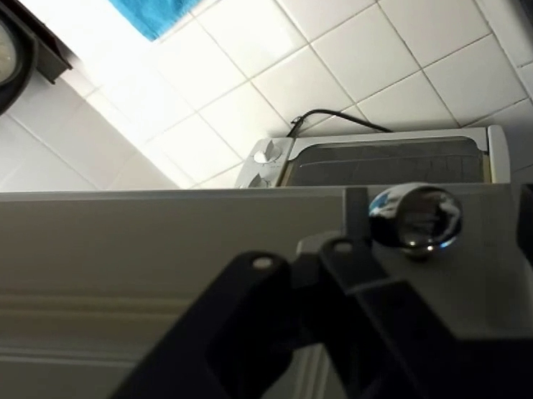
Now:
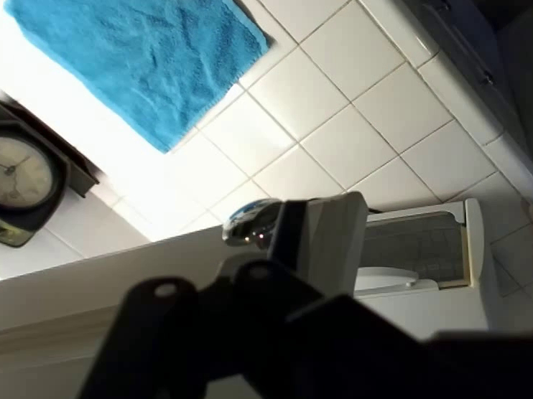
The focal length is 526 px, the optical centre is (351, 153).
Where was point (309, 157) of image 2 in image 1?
[319, 62]
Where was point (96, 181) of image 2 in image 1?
[69, 66]
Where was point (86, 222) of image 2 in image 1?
[55, 112]
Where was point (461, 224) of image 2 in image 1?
[483, 152]
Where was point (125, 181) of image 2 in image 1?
[102, 70]
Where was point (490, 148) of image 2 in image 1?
[525, 71]
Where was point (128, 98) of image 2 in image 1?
out of view
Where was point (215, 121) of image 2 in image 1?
[213, 8]
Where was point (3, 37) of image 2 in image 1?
out of view
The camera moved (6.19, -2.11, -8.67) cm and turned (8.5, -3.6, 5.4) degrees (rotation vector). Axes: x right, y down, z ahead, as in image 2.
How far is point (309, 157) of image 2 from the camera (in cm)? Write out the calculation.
In image 1: (319, 62)
Lens distortion: small
Corrected for the turn = (319, 62) rotated by (-8.5, 3.6, -5.4) degrees = (348, 143)
Shift in x = 348 - 309 = 39 px
Pixels from centre = 348 - 351 = -3 px
Depth = (focal length × move right - pixels from centre × move ahead) / shift = (526 × 6.19 - (-3) × (-8.67)) / 39 = (3255.94 - 26.01) / 39 = 3229.93 / 39 = 82.8 cm
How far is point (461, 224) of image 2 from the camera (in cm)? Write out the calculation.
In image 1: (483, 152)
Lens distortion: small
Corrected for the turn = (483, 152) rotated by (-8.5, 3.6, -5.4) degrees = (523, 217)
Shift in x = 523 - 461 = 62 px
Pixels from centre = 523 - 351 = 172 px
Depth = (focal length × move right - pixels from centre × move ahead) / shift = (526 × 6.19 - 172 × (-8.67)) / 62 = (3255.94 - (-1491.24)) / 62 = 4747.18 / 62 = 76.6 cm
